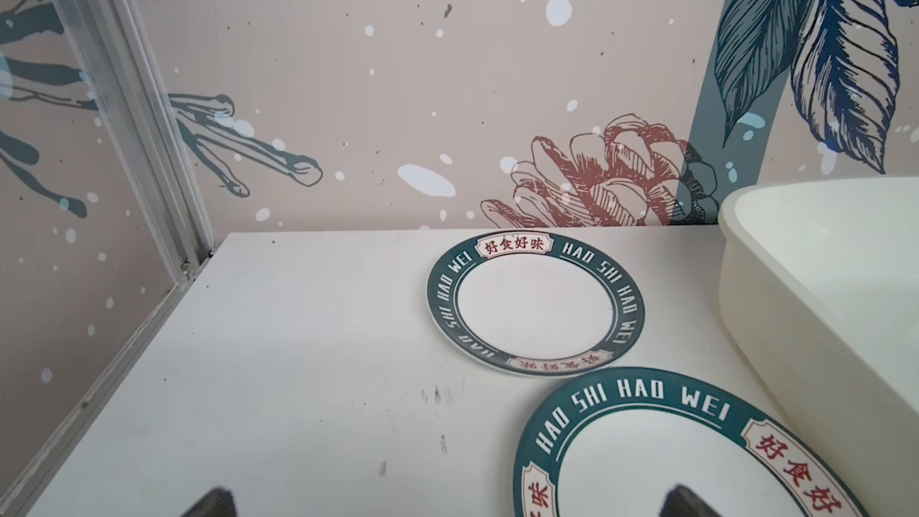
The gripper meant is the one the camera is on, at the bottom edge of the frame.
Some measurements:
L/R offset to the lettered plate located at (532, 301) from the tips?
The off-center distance of the lettered plate located at (532, 301) from the gripper centerline is 7.5 centimeters to the right.

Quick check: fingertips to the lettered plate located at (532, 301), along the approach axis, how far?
Along the tool axis, the lettered plate located at (532, 301) sits beyond the tool tip by 25.8 centimeters.

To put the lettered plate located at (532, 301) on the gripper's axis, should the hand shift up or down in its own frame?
In the tool frame, the vertical direction toward the lettered plate located at (532, 301) is down.

